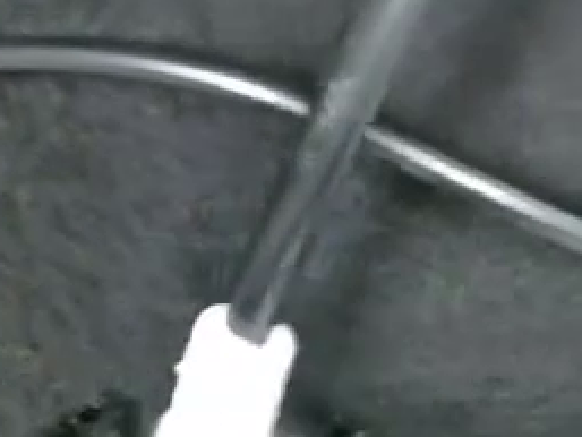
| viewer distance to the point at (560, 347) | 12.5 cm. |
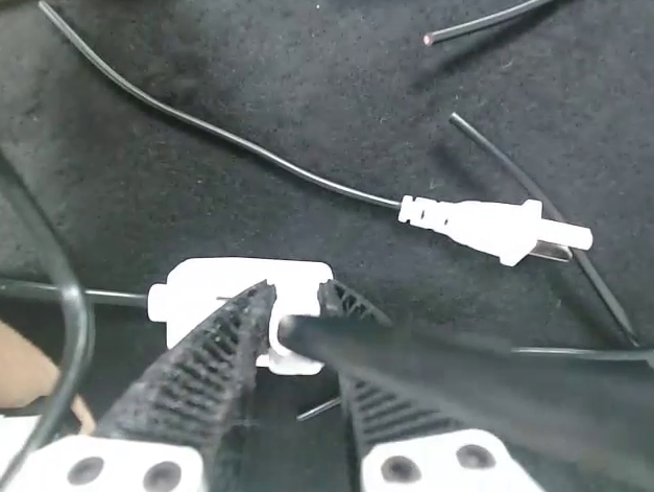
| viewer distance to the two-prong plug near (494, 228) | 13.1 cm. |
